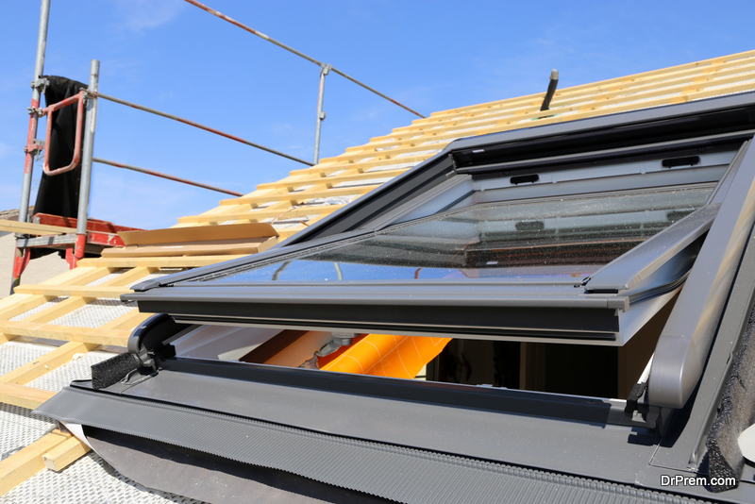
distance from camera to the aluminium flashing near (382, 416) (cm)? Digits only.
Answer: 98
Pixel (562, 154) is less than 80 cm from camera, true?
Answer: No
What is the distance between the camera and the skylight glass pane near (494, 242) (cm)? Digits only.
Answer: 136
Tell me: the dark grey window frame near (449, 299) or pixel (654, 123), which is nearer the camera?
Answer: dark grey window frame near (449, 299)
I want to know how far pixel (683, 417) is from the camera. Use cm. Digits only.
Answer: 86
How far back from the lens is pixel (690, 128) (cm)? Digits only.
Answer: 155
